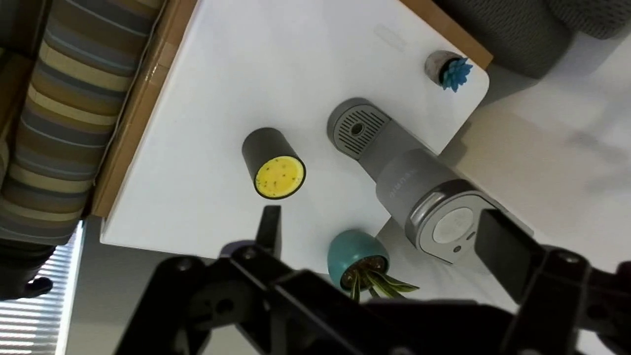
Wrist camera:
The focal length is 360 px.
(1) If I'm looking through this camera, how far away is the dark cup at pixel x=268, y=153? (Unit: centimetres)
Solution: 58.6 cm
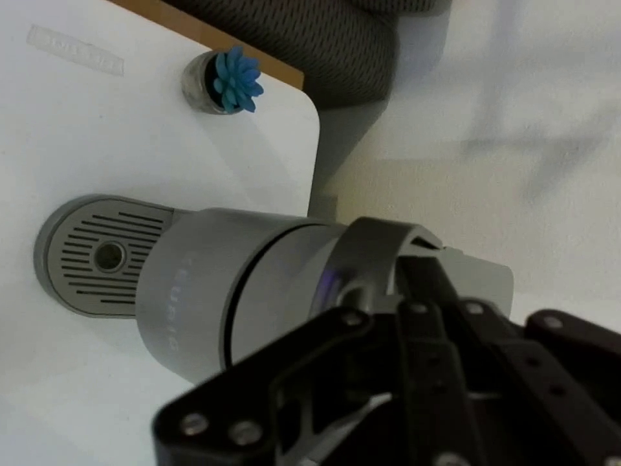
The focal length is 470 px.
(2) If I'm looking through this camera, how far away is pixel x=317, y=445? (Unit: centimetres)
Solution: 11.0 cm
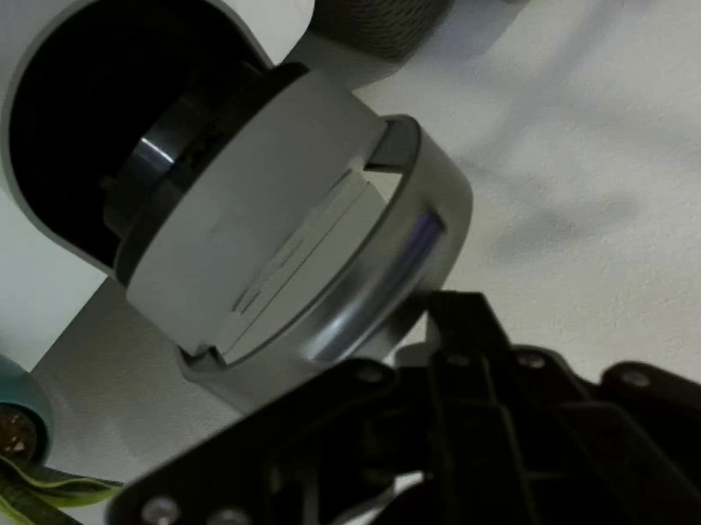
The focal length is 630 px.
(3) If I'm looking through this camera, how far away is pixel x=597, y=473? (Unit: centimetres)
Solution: 8.9 cm
